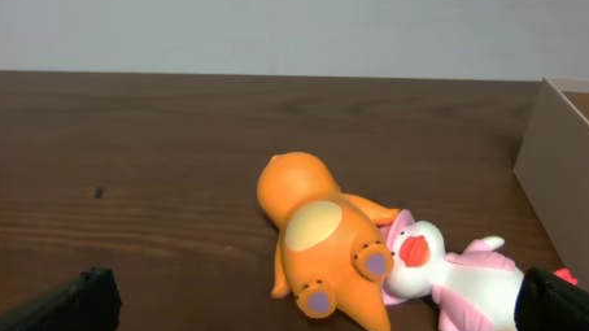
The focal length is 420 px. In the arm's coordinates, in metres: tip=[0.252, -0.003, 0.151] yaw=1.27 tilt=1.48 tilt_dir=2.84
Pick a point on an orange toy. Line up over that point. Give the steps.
Orange toy: at (335, 264)
Spot straight below the gripper: below the picture
Gap right in the picture ≈ 0.018 m
Gap up in the picture ≈ 0.108 m
Picture right, in the arm's axes = (cos(yaw), sin(yaw)) = (cos(1.27), sin(1.27)) = (0.296, 0.955)
Picture up, in the arm's axes = (-sin(yaw), cos(yaw)) = (-0.955, 0.296)
Move = gap right × picture right + gap up × picture up = 0.018 × (0.296, 0.955) + 0.108 × (-0.955, 0.296) = (-0.098, 0.049) m
New position = tip + move = (0.252, -0.003) + (-0.098, 0.049) = (0.154, 0.046) m
Length of the move = √((-0.098)² + 0.049²) = 0.110 m
Already lined up (within 0.02 m)? 0.110 ≥ 0.02, so no
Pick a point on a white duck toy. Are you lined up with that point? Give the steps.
White duck toy: at (470, 279)
Spot straight below the gripper: below the picture
Gap right in the picture ≈ 0.102 m
Gap up in the picture ≈ 0.113 m
Picture right, in the arm's axes = (cos(yaw), sin(yaw)) = (cos(1.27), sin(1.27)) = (0.296, 0.955)
Picture up, in the arm's axes = (-sin(yaw), cos(yaw)) = (-0.955, 0.296)
Move = gap right × picture right + gap up × picture up = 0.102 × (0.296, 0.955) + 0.113 × (-0.955, 0.296) = (-0.078, 0.131) m
New position = tip + move = (0.252, -0.003) + (-0.078, 0.131) = (0.174, 0.128) m
Length of the move = √((-0.078)² + 0.131²) = 0.152 m
Lined up (within 0.02 m)? 0.152 ≥ 0.02, so no
